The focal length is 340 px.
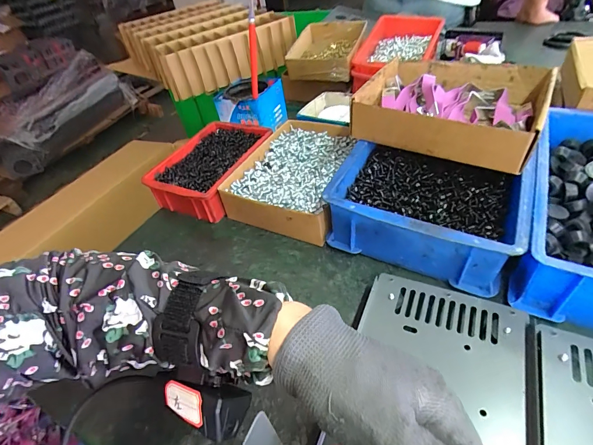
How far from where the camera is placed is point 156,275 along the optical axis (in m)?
0.234

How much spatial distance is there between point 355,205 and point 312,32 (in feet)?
1.986

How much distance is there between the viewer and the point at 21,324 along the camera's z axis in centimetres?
21.0

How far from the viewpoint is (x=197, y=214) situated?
505 millimetres

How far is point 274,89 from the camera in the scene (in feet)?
2.046

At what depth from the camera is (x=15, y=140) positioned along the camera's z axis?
225.1 cm

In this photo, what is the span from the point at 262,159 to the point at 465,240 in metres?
0.331

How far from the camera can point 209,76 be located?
32.21 inches

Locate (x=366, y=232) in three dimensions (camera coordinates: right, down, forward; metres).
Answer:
(0.082, 0.012, 0.394)

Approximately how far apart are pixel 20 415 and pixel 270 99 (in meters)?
0.744

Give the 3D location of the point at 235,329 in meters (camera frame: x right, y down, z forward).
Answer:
(-0.034, 0.060, 0.190)

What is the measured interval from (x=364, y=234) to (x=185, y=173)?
297 mm

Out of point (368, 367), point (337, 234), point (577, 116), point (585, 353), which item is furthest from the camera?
point (577, 116)

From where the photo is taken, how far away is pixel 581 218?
0.389 metres

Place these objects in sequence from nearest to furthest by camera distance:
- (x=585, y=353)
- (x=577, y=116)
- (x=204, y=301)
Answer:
(x=204, y=301) < (x=585, y=353) < (x=577, y=116)

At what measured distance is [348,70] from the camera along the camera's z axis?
0.674m

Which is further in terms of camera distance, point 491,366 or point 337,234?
point 337,234

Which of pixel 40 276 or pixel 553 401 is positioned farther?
pixel 553 401

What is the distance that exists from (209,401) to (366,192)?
30.3 cm

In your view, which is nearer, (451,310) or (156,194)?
(451,310)

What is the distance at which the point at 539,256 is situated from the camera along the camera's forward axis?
0.300 metres

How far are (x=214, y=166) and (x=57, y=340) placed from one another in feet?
1.151

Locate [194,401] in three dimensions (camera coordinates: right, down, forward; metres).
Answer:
(-0.067, 0.119, 0.225)
